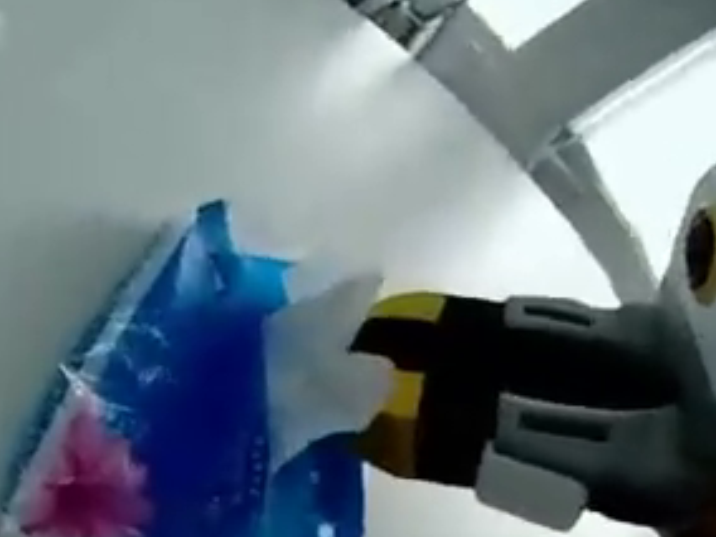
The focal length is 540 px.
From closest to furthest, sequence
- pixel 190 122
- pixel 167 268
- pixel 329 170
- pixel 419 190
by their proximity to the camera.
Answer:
1. pixel 167 268
2. pixel 190 122
3. pixel 329 170
4. pixel 419 190

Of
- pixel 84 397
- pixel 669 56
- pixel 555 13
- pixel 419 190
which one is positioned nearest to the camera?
pixel 84 397

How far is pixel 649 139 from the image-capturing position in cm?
198.7

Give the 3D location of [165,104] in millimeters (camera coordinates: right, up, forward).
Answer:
(-85, 79, 229)

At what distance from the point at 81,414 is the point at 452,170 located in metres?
0.39

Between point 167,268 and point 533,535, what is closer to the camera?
point 167,268

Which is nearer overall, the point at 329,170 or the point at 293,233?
the point at 293,233

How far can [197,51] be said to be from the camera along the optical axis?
276mm

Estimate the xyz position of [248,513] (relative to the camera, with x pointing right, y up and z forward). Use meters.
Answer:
(-0.027, -0.061, 0.123)

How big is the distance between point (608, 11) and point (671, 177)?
88.8 cm

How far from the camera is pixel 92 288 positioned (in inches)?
5.93

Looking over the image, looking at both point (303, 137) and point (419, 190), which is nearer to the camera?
point (303, 137)

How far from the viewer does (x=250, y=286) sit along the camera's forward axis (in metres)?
0.17

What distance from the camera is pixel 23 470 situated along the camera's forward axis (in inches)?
4.07

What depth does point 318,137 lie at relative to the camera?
1.015 ft

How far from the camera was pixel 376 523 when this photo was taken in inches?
7.04

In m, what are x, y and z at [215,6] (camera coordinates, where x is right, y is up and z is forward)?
(-0.089, 0.187, 0.331)

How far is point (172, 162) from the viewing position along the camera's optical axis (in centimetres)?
20.9

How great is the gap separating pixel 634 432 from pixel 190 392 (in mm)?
124

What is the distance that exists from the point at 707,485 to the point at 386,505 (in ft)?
0.39

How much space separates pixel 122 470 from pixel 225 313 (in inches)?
2.38

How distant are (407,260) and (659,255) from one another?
75.46 inches

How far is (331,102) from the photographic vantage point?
355 millimetres
